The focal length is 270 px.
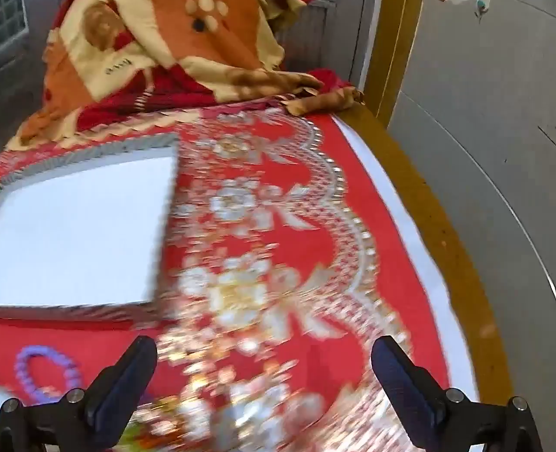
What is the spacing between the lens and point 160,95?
0.420 m

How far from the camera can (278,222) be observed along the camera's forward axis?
26.4cm

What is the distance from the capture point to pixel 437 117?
0.536 meters

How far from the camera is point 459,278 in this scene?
23.8 centimetres

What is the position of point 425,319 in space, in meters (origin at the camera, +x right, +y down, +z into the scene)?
(0.135, 0.079, 0.205)

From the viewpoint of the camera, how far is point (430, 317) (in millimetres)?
207

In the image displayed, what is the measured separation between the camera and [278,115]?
1.386ft

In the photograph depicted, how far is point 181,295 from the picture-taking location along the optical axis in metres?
0.203

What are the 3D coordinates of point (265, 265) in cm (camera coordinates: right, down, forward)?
(-1.1, 3.4, 22.9)

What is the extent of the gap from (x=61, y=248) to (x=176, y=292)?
15.2cm

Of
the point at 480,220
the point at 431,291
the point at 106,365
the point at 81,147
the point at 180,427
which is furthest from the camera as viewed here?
the point at 480,220

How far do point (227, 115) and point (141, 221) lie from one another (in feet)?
0.818

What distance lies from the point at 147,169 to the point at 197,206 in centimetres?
10.0

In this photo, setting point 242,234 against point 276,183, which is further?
point 276,183

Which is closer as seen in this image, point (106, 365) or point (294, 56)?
point (106, 365)

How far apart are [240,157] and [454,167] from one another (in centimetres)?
48.2

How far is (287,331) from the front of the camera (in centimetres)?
19.1

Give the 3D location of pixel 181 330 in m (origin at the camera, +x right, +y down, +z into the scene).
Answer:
(-0.074, 0.078, 0.184)

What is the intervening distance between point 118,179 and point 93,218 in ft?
0.216

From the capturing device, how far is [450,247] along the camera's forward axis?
26.6cm

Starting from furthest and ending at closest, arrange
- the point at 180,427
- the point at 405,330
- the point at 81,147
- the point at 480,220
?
the point at 480,220 → the point at 81,147 → the point at 405,330 → the point at 180,427

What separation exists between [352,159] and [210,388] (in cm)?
32.2
